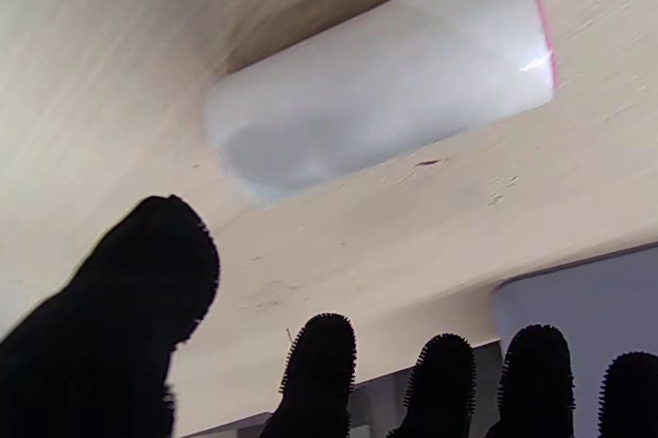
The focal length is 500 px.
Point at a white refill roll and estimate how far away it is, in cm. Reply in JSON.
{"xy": [429, 68], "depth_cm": 14.0}
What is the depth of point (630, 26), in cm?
17.9
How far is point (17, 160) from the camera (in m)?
0.194
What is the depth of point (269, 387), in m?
0.637
